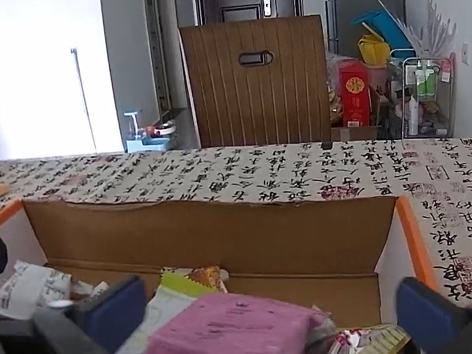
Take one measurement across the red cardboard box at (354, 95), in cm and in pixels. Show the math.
Actual span ≈ 29.4 cm
Edges: (351, 60), (358, 126)
Span in the image = √((358 - 351)² + (126 - 60)²) = 66 px
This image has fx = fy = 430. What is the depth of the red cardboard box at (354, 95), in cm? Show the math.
Distance from the camera = focal length · actual span / span in the image = 430 · 29.4 / 66 = 191.5 cm
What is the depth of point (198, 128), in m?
1.12
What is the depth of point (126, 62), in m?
2.84
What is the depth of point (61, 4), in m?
2.38
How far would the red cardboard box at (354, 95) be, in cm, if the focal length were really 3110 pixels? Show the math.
Distance from the camera = focal length · actual span / span in the image = 3110 · 29.4 / 66 = 1385.4 cm
